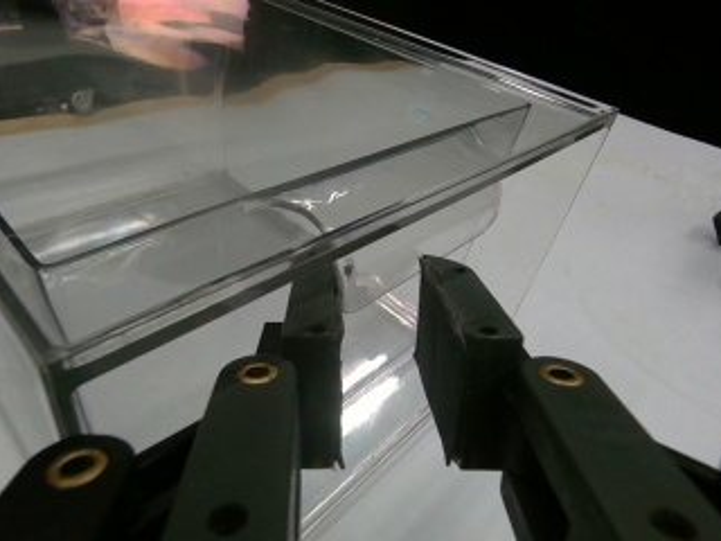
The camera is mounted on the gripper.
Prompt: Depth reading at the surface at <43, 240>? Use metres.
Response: 0.226m

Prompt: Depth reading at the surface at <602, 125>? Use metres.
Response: 0.140m

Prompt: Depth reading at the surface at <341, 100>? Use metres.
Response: 0.210m

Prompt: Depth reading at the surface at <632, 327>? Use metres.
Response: 0.255m

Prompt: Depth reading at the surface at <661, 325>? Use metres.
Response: 0.261m

